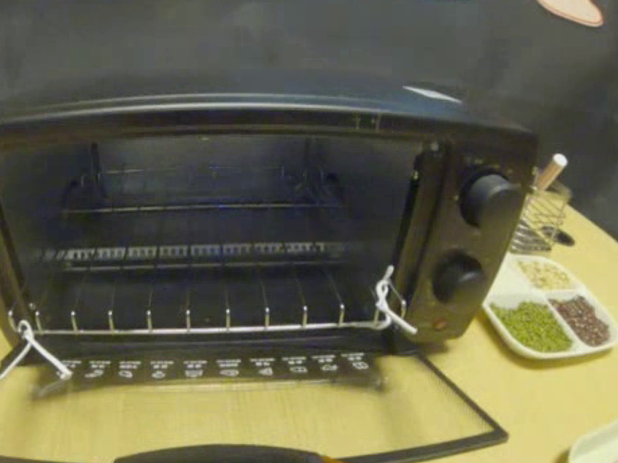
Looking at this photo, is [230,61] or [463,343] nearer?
[463,343]

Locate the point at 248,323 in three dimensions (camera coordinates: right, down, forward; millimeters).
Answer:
(-43, 77, 307)

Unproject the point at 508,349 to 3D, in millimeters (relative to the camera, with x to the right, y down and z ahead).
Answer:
(185, 109, 346)

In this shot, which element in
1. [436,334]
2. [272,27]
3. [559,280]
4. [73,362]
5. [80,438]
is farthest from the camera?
[272,27]

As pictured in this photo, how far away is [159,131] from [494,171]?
0.197 metres

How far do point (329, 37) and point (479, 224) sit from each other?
1.347 feet

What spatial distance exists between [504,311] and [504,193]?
0.609ft

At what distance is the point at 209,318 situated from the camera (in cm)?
30.4

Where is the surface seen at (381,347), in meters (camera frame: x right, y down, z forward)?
(0.060, 0.100, 0.323)

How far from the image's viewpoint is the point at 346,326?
1.041 feet

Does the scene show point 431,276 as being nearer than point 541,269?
Yes

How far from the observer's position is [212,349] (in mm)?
297

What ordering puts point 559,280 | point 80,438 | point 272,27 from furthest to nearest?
point 272,27 → point 559,280 → point 80,438

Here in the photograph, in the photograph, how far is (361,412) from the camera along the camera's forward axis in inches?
10.51

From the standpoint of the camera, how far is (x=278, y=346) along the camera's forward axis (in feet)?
1.010

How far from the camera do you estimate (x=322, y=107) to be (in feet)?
0.690

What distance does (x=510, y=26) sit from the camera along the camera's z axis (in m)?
0.568

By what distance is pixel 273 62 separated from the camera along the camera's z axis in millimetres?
538

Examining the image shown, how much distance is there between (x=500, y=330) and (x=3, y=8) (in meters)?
0.708

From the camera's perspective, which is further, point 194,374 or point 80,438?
point 194,374

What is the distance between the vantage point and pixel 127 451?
209 mm

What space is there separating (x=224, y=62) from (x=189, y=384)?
0.454 m

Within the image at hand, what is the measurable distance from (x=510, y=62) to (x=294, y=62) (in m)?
0.361
